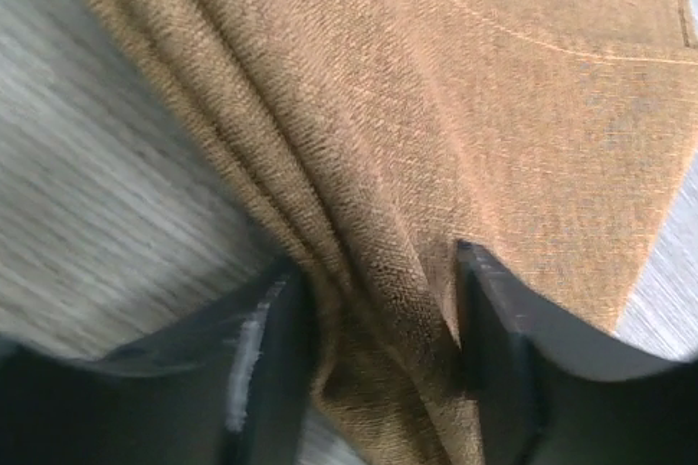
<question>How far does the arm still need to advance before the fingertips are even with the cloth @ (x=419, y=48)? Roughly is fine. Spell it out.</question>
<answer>two inches</answer>
